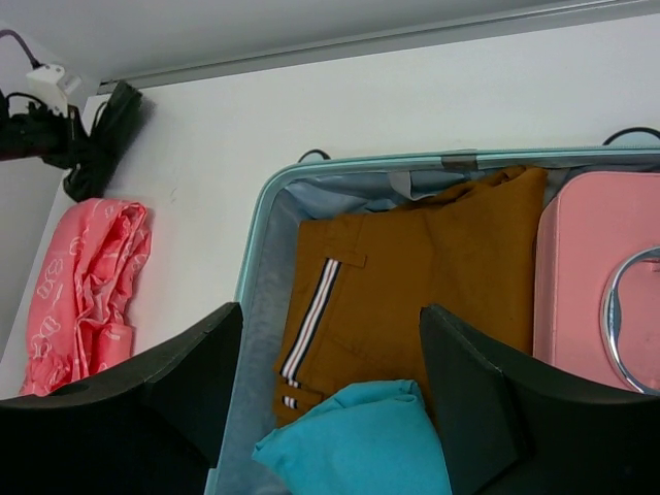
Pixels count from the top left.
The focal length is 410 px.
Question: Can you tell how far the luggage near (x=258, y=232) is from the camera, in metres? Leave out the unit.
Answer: 0.437

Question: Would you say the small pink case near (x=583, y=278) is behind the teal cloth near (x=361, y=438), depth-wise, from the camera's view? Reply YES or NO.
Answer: NO

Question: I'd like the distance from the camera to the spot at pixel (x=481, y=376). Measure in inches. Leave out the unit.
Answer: 3.5

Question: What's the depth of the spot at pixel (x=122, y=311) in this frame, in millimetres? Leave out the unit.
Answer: 637

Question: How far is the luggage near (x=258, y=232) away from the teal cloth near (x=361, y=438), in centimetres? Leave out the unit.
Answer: 22.9

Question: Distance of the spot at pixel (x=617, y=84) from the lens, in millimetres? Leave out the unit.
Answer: 427

